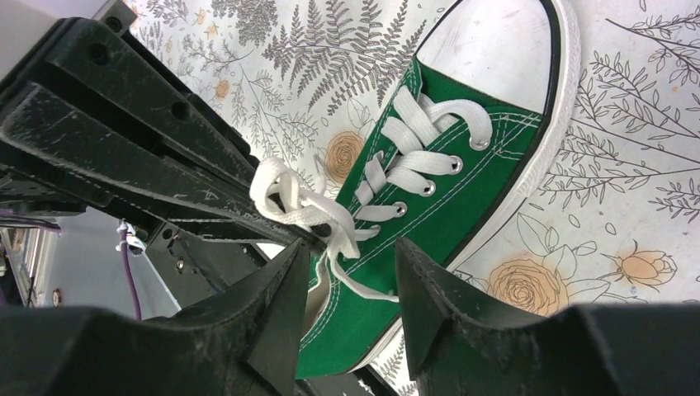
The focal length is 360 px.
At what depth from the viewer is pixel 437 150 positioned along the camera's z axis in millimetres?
173

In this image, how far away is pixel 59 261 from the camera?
0.653 metres

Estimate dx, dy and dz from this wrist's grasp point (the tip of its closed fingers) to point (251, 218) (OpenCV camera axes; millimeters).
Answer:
(-42, -11, 2)

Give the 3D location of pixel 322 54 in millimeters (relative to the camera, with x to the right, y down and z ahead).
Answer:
(-24, -115, 279)

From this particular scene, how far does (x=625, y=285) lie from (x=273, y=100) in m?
0.277

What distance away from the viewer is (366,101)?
255 mm

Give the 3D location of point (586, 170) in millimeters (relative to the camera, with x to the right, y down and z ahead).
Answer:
(117, -16, 177)

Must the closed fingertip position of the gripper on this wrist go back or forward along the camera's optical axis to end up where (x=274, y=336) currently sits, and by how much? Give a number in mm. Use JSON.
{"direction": "back", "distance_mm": 63}

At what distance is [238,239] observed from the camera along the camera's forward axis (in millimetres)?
183

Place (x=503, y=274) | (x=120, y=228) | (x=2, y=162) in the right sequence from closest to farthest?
(x=2, y=162)
(x=503, y=274)
(x=120, y=228)

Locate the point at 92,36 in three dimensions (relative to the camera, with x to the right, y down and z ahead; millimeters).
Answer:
(-94, -59, 126)

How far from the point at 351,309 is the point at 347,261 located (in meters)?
0.033

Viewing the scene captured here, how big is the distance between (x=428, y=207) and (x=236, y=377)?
13.9 cm

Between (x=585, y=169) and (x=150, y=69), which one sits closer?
(x=150, y=69)

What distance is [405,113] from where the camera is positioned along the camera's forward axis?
0.176 m

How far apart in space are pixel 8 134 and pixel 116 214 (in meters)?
0.063

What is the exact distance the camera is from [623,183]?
0.551 feet

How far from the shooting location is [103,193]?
157 millimetres

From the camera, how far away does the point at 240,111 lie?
0.338m

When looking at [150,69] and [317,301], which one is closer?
[150,69]

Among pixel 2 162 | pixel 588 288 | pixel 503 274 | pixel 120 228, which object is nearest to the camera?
pixel 2 162

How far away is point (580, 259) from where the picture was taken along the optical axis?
0.584 ft

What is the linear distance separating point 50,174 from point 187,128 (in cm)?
5.5

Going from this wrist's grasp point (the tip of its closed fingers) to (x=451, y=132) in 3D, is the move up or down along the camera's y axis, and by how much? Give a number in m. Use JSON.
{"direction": "up", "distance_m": 0.052}

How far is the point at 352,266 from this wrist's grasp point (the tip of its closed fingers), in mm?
51

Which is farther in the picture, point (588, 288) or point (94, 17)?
point (588, 288)

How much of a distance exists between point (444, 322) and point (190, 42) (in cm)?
42.9
